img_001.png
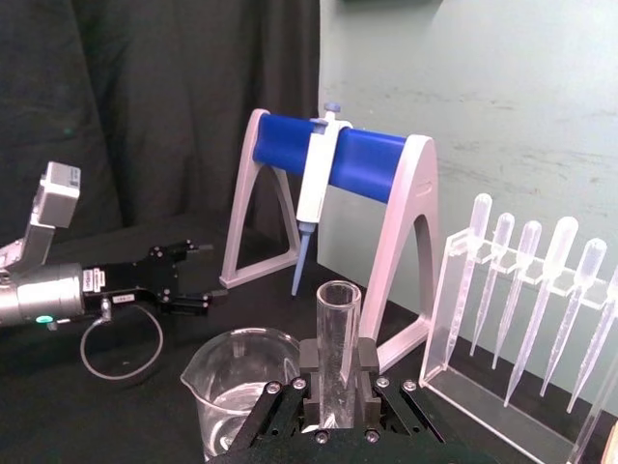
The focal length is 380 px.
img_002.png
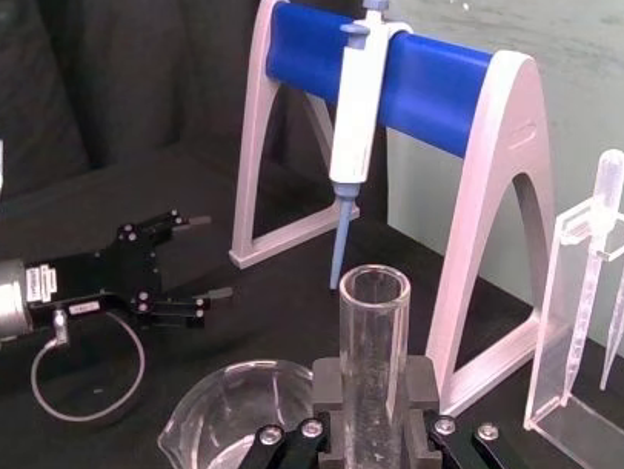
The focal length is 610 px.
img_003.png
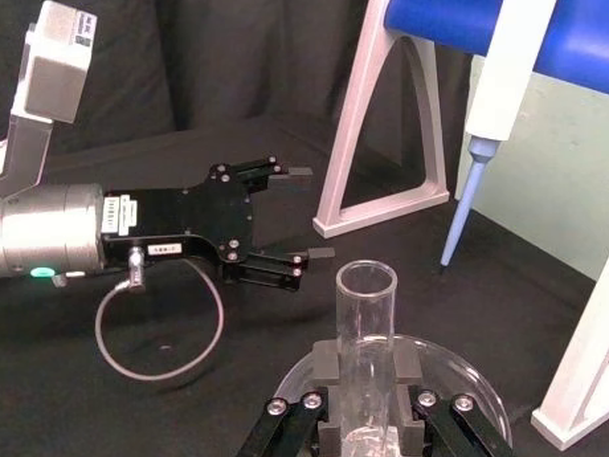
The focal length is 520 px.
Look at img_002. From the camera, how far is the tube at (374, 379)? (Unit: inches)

5.6

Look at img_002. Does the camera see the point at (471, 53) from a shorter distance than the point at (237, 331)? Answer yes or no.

Yes

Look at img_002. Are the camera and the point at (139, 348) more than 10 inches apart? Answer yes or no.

Yes

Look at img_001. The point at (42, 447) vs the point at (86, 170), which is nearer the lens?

point at (42, 447)

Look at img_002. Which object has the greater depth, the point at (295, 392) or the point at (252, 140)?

point at (252, 140)

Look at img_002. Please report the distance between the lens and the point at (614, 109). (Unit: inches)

29.0

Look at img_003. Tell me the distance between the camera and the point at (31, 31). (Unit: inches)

9.2

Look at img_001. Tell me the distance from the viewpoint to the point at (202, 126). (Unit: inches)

33.7

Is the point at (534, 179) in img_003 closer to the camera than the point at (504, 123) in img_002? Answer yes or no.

No

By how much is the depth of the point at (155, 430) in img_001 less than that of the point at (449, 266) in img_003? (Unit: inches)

4.5

